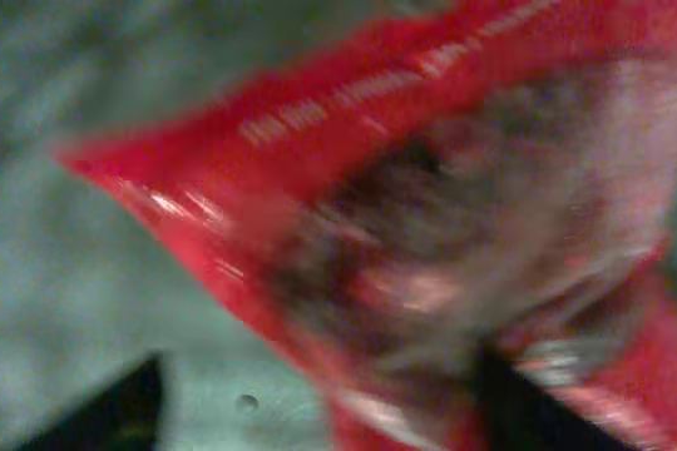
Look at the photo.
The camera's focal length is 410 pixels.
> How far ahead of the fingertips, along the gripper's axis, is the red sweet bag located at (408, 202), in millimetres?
Roughly 28mm ahead of the tips.
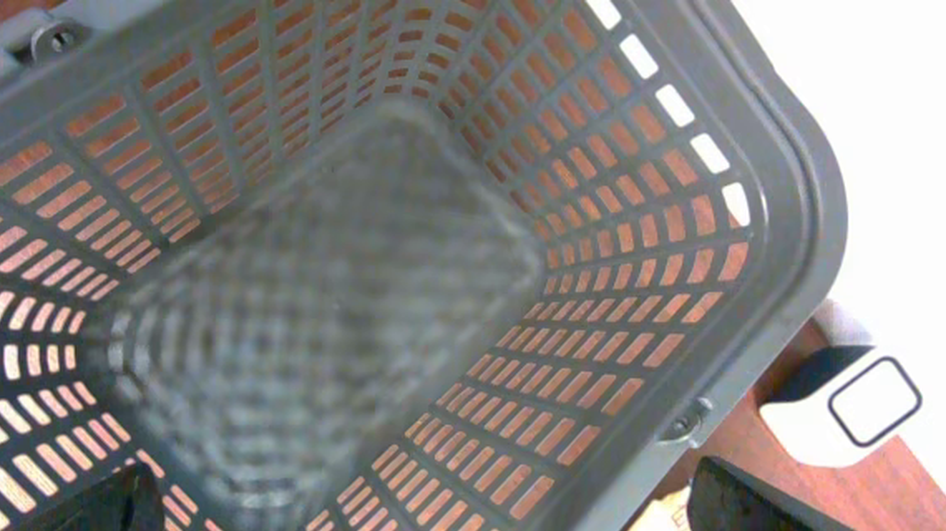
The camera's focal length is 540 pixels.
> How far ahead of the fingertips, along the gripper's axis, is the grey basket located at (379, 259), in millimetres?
Roughly 366mm ahead of the tips.
